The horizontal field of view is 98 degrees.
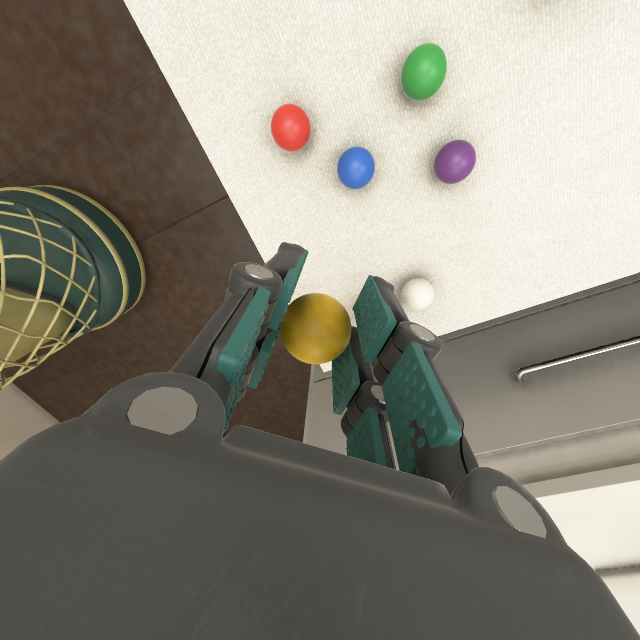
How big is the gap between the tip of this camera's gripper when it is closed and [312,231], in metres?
0.187

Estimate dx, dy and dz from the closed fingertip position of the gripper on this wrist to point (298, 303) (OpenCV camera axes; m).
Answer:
(-0.009, -0.008, -0.007)

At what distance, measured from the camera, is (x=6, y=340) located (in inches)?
33.49

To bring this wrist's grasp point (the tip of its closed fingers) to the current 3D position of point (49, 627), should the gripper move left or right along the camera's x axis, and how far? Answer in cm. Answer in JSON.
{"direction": "left", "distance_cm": 1.8}

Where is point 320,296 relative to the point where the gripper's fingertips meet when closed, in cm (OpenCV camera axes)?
(0.1, -1.2, -0.5)

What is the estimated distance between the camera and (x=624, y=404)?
50.4 cm

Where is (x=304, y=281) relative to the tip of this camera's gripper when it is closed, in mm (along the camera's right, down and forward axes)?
(-17, -45, 189)

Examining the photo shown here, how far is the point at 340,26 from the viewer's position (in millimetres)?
216

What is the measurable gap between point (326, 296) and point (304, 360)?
0.031 m

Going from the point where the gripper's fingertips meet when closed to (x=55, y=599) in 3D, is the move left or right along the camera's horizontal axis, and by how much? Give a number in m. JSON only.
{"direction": "left", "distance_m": 0.018}

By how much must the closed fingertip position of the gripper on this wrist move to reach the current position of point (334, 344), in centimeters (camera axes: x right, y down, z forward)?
(0.7, 1.0, -1.0)

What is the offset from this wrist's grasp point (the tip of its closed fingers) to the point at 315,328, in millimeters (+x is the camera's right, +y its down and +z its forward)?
(-2, 2, -13)

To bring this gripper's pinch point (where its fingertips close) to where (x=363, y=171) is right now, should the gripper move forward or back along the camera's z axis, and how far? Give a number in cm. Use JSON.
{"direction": "forward", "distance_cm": 10.5}

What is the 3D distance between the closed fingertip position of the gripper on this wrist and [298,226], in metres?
0.189

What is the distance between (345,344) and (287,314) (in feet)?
0.096

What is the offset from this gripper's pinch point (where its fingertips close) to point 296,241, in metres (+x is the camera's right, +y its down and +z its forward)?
(-0.025, -0.085, 0.167)

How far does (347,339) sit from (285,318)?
0.097ft

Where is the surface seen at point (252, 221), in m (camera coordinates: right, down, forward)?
(-0.070, -0.103, 0.289)

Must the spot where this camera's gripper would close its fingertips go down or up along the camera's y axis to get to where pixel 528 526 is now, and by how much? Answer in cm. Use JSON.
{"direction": "down", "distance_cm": 3.0}

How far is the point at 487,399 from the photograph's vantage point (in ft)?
2.046
